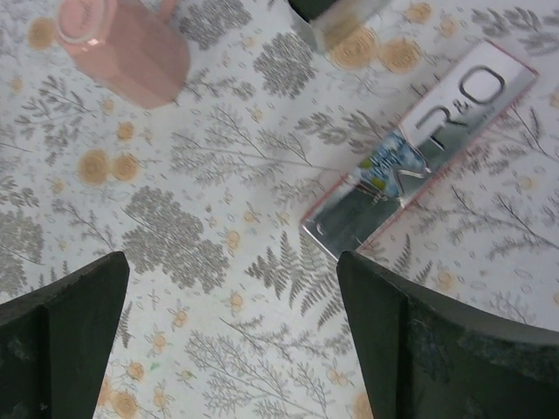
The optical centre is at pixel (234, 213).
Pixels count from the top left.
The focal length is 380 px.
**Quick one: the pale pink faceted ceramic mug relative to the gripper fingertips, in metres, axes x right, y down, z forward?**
(-0.084, -0.149, 0.154)

